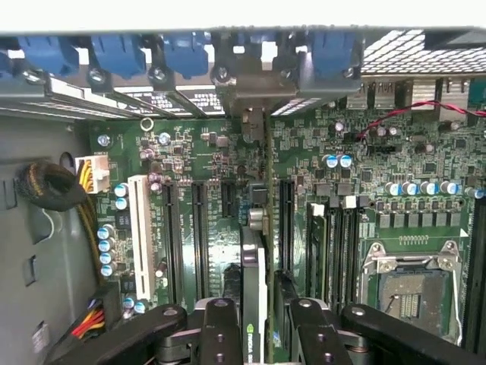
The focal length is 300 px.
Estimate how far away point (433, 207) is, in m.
0.215
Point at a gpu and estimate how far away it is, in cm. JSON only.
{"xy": [254, 274], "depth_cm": 13.1}
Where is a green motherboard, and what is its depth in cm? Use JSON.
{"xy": [205, 152], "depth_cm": 20.7}
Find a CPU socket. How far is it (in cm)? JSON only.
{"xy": [410, 289], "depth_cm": 22.2}
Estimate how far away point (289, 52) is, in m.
0.094
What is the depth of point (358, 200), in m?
0.198
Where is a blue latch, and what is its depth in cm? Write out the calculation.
Location: (182, 53)
Edge pixels: (164, 58), (207, 52)
Span in the image = sqrt((207 - 164)**2 + (58 - 52)**2) = 43 px
Actual span ~ 1.2 cm
Depth = focal length * actual span / span in the image = 300 * 1.2 / 43 = 8.4 cm
